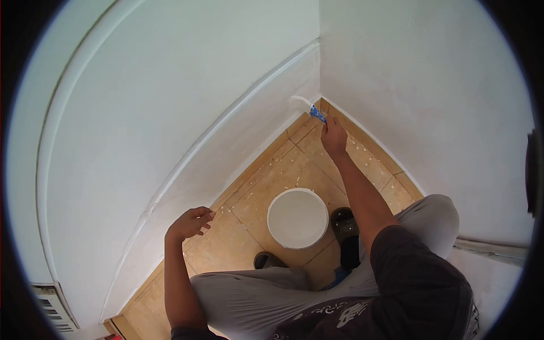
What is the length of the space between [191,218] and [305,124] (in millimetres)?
601

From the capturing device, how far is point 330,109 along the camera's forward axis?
67.6 centimetres

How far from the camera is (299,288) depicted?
52.8 cm

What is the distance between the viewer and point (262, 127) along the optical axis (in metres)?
0.553

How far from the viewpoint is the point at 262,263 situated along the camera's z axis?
0.651 metres

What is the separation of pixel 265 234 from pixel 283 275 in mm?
205

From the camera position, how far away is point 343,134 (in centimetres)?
50.0

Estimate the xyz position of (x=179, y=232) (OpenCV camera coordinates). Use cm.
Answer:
(-21.2, 13.4, 33.7)

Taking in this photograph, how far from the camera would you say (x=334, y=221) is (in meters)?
0.635

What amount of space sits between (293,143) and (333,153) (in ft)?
0.870

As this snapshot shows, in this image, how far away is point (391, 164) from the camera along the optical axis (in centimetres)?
62.1

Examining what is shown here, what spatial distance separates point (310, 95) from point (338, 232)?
1.746ft

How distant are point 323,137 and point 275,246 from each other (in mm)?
468

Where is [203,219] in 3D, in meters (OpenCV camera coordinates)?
(-0.172, 0.115, 0.398)

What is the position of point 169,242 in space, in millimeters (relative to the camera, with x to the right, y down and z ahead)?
(-235, 155, 322)

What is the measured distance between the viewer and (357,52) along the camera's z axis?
1.053 ft

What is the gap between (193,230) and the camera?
0.367m

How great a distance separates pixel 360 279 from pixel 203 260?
28.21 inches
